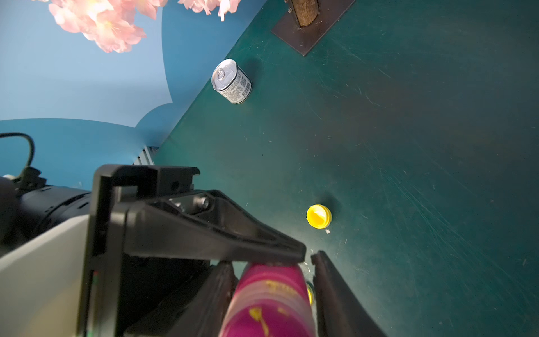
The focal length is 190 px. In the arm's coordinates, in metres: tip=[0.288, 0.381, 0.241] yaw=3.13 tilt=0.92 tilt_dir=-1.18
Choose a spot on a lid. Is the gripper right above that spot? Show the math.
Lid: pixel (268, 318)
Going straight down, the gripper lands at: (340, 245)
Error right in the picture ≈ 0.010 m, ignoring height (the point only appears left of the landing spot because of the viewpoint)
Error up in the picture ≈ -0.013 m
Picture right, in the arm's axes = (cos(yaw), sin(yaw)) = (cos(3.13), sin(3.13)) = (-1.000, 0.012)
Picture up, in the arm's axes = (-sin(yaw), cos(yaw)) = (-0.012, -1.000)
Move = error right × picture right + error up × picture up = 0.010 × (-1.000, 0.012) + (-0.013) × (-0.012, -1.000) = (-0.010, 0.013) m
Target = tip + move = (0.288, 0.381) + (-0.010, 0.013) = (0.278, 0.394) m
Distance to move = √((-0.010)² + 0.013²) = 0.016 m
Lined up (within 0.02 m)? 0.016 < 0.02, so yes
